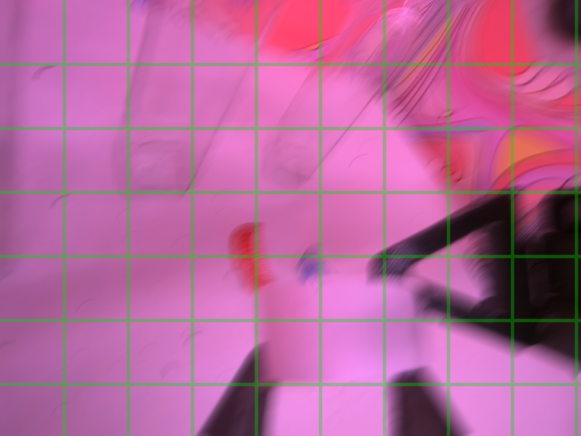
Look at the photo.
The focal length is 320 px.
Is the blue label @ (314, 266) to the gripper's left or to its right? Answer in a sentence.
The answer is left.
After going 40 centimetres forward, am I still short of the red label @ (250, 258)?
no
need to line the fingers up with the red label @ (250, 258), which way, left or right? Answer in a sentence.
I'm going with left.
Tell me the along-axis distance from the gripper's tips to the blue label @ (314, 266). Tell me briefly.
18.1 centimetres more.
